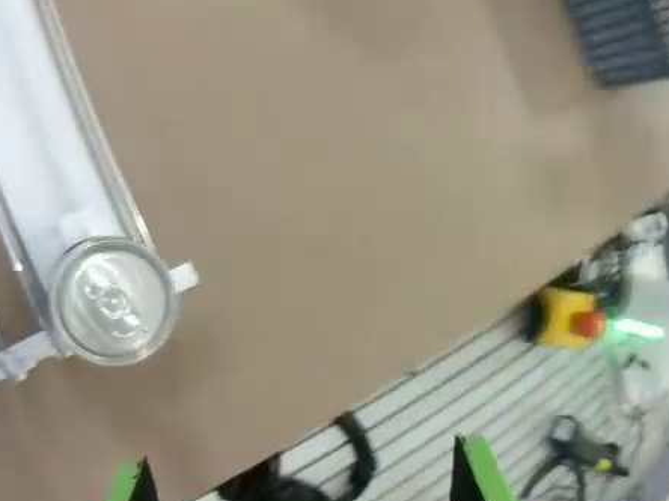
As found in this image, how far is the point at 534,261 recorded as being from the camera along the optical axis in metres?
0.538

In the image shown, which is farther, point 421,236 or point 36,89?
point 421,236

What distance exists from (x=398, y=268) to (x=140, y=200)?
0.713ft

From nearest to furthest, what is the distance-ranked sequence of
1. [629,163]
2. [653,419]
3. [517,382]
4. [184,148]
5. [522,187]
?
[184,148], [522,187], [629,163], [517,382], [653,419]

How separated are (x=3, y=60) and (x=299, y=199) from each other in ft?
0.792

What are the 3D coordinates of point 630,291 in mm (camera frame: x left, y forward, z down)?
(-481, 795, 54)

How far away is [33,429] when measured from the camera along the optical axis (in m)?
0.319

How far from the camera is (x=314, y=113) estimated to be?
0.424m

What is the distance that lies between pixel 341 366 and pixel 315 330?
38 mm

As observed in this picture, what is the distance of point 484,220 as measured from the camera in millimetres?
505

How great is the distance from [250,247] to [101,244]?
0.612 feet

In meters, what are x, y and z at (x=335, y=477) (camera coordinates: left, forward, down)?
(-0.004, 0.577, 0.256)

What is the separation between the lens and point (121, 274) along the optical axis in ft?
0.709

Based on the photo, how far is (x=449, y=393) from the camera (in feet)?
2.160

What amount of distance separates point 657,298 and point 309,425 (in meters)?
0.641

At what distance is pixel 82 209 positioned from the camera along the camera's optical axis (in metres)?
0.334

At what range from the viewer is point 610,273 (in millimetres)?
813

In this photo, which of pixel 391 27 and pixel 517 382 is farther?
pixel 517 382

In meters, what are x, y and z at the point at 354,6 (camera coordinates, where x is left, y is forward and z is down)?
(-0.020, 0.445, -0.213)

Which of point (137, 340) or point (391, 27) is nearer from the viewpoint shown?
point (137, 340)

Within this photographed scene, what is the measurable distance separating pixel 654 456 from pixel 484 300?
0.730 metres

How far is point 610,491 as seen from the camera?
832 mm

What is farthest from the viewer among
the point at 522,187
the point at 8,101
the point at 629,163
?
the point at 629,163
